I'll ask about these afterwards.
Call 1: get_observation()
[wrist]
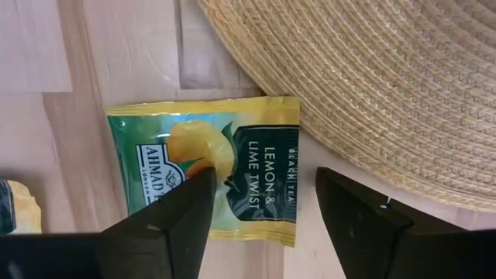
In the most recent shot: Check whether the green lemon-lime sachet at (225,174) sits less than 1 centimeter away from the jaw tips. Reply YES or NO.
NO.
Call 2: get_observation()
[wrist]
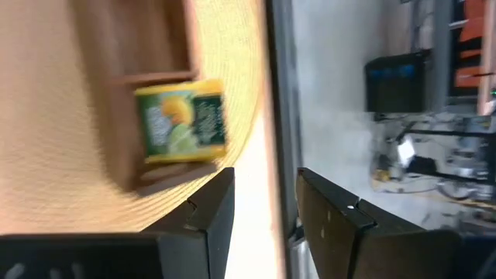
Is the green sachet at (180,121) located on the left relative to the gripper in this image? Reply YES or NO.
YES.
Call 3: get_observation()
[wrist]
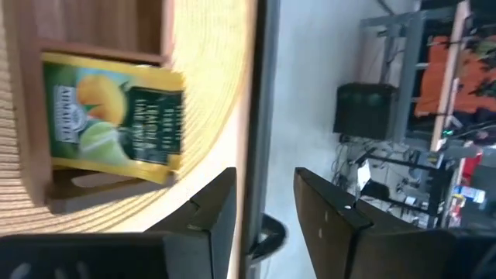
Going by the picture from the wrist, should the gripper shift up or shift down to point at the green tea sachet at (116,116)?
Head up to aim at the green tea sachet at (116,116).
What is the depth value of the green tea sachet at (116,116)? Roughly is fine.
It's about 14 centimeters away.
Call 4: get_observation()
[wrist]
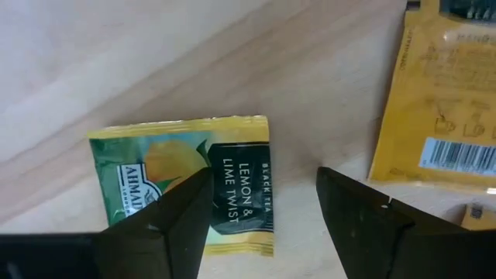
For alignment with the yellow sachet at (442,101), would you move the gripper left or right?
Right, as far as I can tell.
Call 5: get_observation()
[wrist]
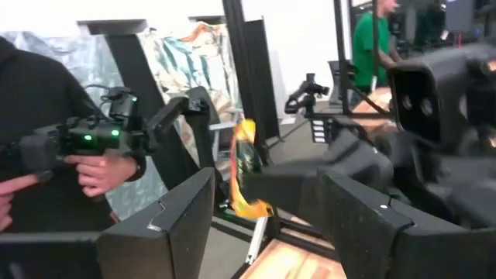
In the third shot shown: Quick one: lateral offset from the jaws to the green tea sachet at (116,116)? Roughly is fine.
Estimate: 8 centimeters left.
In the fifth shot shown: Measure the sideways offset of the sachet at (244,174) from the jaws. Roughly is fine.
Estimate: 1 centimeter left.
